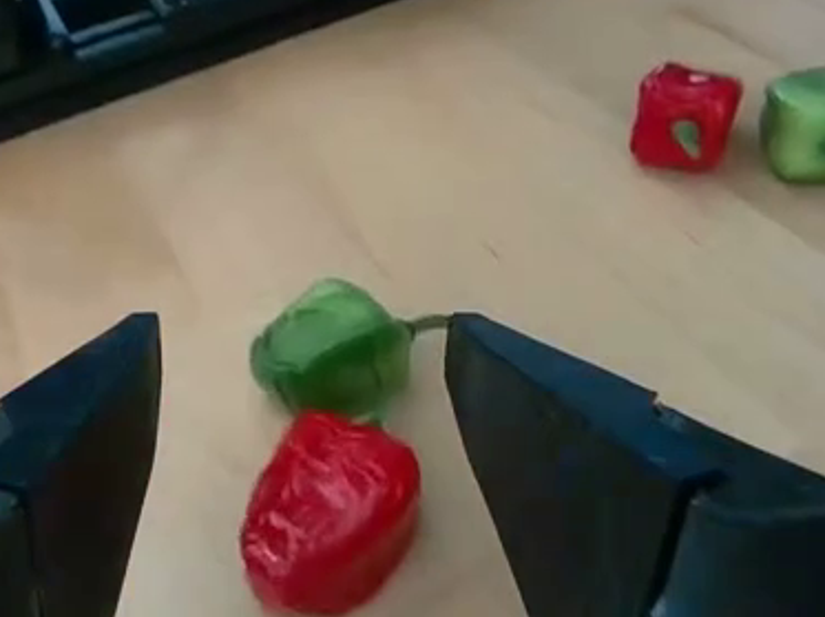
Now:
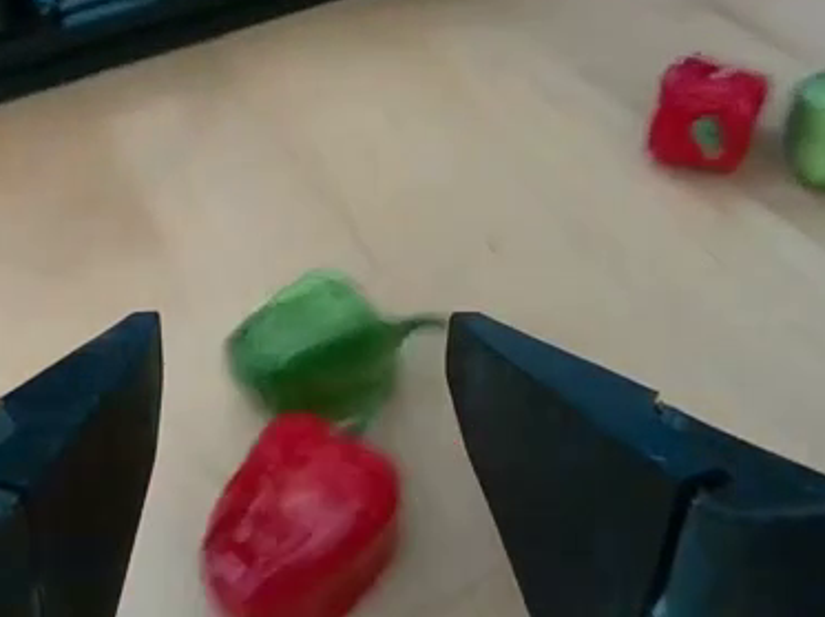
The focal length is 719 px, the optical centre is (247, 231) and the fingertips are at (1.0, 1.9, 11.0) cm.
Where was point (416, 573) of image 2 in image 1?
[437, 555]
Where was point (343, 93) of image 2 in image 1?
[344, 112]
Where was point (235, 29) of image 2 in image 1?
[236, 56]
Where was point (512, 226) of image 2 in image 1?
[509, 231]
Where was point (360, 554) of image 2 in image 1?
[384, 539]
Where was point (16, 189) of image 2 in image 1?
[38, 216]
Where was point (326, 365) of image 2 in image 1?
[342, 367]
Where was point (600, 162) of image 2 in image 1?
[590, 167]
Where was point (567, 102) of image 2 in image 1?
[556, 111]
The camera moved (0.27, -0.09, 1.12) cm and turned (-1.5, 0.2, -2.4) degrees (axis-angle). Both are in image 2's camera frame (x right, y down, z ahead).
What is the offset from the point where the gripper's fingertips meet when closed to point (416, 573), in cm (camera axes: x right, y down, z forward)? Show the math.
Match in image 1: (437, 555)
Lens distortion: small
Without the rotation = (437, 555) rotated by (1.5, -0.2, 2.4) degrees = (419, 540)
Shift in y = 540 - 573 = -33 px
Pixels from centre = 540 - 231 = 309 px
Depth = (focal length * move down - pixels from centre * move ahead) / shift = (719 * (-0.09) - 309 * 1.12) / (-33) = (-64.71 - 346.08) / (-33) = -410.79 / (-33) = 12.4 cm
Right of the camera = (x - centre x) * depth / focal length = (416 - 247) * 12.4 / 719 = 2.9 cm
Down from the camera = (y - centre y) * depth / focal length = (573 - 231) * 12.4 / 719 = 5.9 cm
Offset = (right, down, depth) - fingertips = (2.9, 5.9, 12.4) - (1.0, 1.9, 11.0) = (1.9, 4.0, 1.4) cm
Between the fingers? no
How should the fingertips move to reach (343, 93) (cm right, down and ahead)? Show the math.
Match in image 1: (344, 112)
Lens distortion: small
Without the rotation = (344, 112) rotated by (1.5, -0.2, 2.4) degrees = (347, 97)
Shift in x = 347 - 343 = 4 px, too small to triangulate
Depth ≈ 21.2 cm
Right of the camera = (x - centre x) * depth / focal length = (343 - 247) * 21.2 / 719 = 2.8 cm
Down from the camera = (y - centre y) * depth / focal length = (93 - 231) * 21.2 / 719 = -4.1 cm
Offset = (right, down, depth) - fingertips = (2.8, -4.1, 21.2) - (1.0, 1.9, 11.0) = (1.8, -6.0, 10.2) cm
Between the fingers? no
